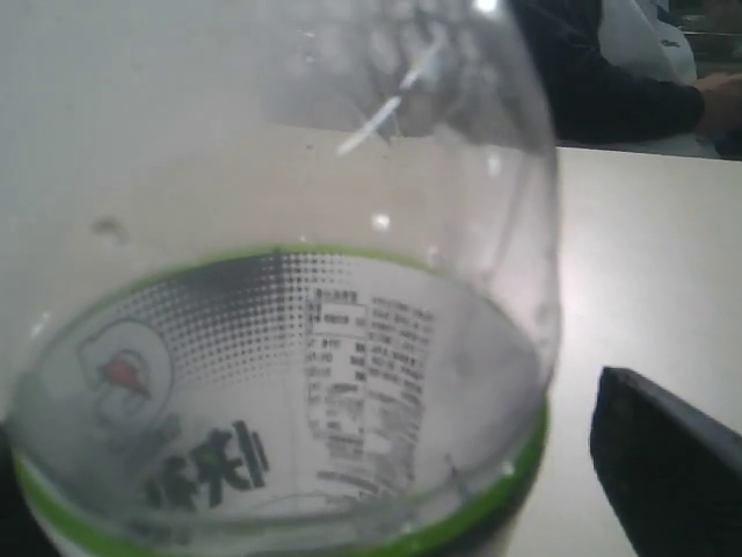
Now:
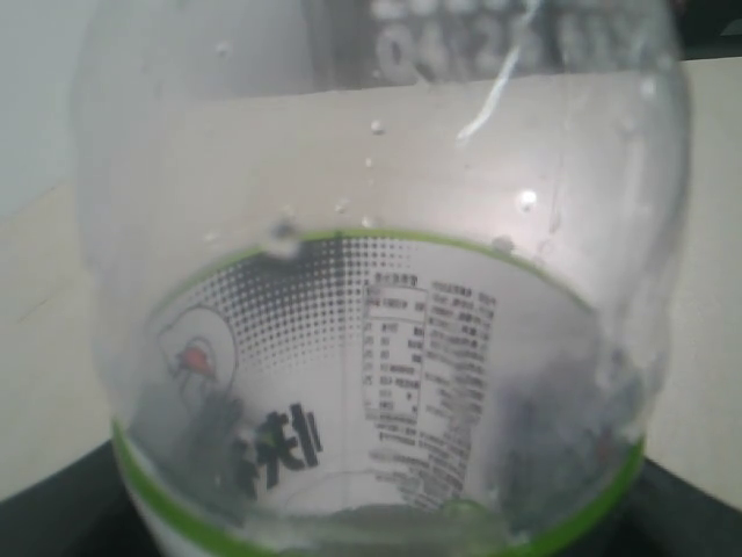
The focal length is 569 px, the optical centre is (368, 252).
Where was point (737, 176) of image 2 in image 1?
out of view
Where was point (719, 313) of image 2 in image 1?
out of view
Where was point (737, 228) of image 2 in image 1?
out of view
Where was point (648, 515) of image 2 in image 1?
on the gripper
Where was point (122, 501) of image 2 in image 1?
on the gripper
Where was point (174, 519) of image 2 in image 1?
on the gripper
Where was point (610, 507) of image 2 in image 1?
on the gripper
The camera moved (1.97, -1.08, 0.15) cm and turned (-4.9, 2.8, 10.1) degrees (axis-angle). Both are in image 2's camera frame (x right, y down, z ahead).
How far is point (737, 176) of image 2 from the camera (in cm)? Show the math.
Match in image 1: out of view, so can't triangulate
Estimated depth: about 38.4 cm
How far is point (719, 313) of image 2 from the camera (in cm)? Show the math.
Match in image 1: out of view, so can't triangulate
Estimated depth: about 27.4 cm
